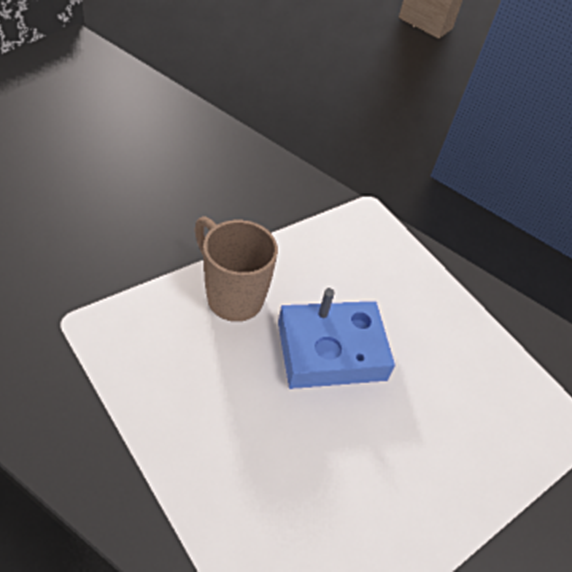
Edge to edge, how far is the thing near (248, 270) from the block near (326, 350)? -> 0.020 m
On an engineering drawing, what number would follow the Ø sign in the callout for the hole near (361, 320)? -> 0.023 m
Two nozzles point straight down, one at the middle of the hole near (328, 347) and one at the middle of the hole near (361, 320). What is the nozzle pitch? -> 0.055 m
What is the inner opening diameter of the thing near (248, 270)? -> 0.070 m
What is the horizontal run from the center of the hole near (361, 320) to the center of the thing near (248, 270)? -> 0.144 m
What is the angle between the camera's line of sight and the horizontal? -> 51 deg
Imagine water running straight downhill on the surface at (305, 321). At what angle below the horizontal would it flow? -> 0 deg
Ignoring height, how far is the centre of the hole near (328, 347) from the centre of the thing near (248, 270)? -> 0.128 m
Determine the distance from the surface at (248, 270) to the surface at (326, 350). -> 0.138 m
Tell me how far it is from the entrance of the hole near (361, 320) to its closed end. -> 0.015 m
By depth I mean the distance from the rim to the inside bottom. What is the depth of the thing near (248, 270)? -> 0.087 m
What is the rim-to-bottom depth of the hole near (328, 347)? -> 0.007 m
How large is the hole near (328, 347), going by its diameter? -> 0.029 m
